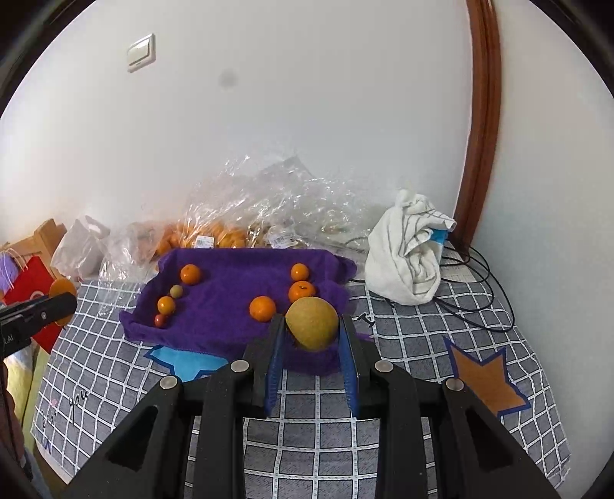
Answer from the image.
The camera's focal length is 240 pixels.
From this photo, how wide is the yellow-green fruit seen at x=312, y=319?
roughly 0.023 metres
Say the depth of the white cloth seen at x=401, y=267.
roughly 0.344 metres
